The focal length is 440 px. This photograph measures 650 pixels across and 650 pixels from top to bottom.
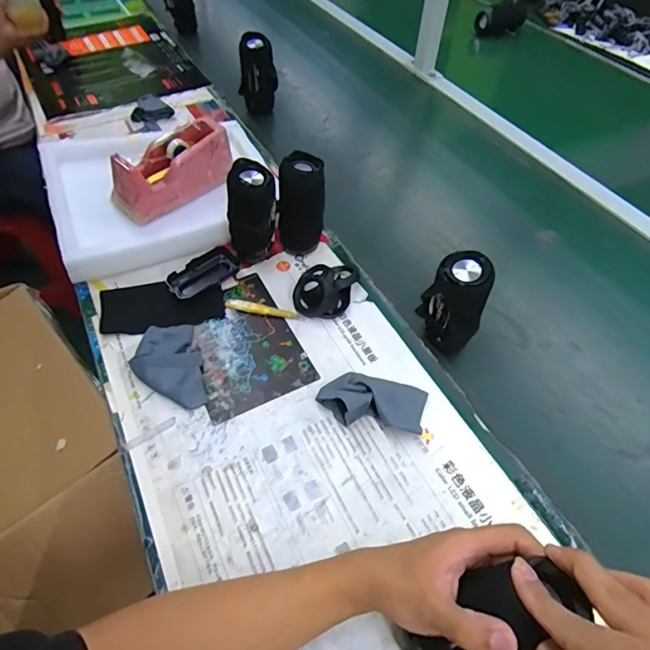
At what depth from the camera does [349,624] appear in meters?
0.413

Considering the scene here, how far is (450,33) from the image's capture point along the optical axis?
1.745 meters

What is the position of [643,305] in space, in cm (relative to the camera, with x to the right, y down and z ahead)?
(50.1, -3.1, 69.6)

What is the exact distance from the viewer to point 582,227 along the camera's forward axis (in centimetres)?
78.0

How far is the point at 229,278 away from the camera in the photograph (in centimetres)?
66.6

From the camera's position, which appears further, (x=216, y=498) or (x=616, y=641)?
(x=216, y=498)

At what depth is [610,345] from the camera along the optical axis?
644 mm

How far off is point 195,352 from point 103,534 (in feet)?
0.813

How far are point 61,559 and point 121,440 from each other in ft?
0.527

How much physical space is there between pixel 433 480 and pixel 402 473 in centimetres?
3.5

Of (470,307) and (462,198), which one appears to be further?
(462,198)

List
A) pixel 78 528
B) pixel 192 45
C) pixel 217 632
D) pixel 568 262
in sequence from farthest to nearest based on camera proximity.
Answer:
pixel 192 45
pixel 568 262
pixel 78 528
pixel 217 632

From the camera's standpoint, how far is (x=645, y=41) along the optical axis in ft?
4.332

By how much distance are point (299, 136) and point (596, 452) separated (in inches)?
32.54

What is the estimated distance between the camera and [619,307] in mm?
694

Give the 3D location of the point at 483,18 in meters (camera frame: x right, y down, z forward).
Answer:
(0.475, -0.923, 1.330)

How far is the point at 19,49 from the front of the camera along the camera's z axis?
1080 millimetres

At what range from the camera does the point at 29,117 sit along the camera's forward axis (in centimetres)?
130.9

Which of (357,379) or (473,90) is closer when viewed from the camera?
(357,379)

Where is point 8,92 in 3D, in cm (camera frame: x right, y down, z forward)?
(-86.3, -63.4, 120.7)

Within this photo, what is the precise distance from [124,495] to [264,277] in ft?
1.154

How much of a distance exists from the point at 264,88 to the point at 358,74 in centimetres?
36.3

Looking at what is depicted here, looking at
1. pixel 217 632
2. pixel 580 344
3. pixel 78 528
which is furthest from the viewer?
pixel 580 344
